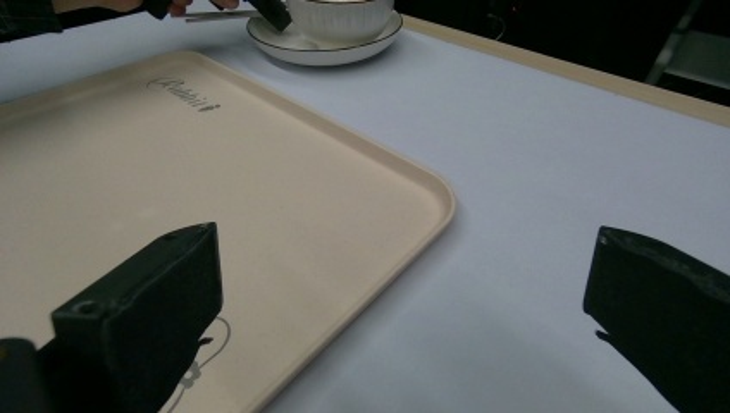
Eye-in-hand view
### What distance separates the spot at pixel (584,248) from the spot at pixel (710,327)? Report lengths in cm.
About 18.3 centimetres.

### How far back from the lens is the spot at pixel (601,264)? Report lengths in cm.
About 8.2 centimetres.

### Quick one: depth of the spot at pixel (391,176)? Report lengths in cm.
About 27.4 centimetres.

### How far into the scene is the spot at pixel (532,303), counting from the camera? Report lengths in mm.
About 203 millimetres.

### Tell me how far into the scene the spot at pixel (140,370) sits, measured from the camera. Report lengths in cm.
About 6.2 centimetres.

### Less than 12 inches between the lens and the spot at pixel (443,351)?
Yes.

